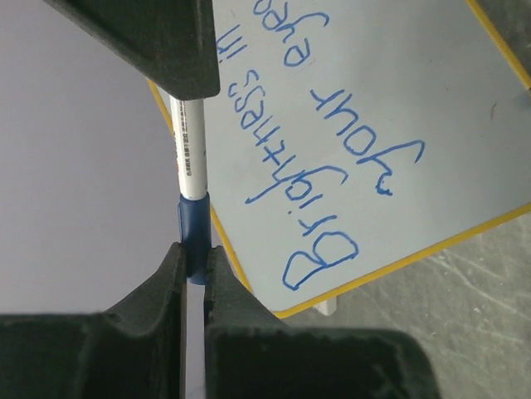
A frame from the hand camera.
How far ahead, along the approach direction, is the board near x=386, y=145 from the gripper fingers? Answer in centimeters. 14.8 cm
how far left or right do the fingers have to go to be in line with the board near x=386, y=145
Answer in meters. Right by 0.147 m
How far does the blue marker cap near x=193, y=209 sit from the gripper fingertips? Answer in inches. 1.0 in
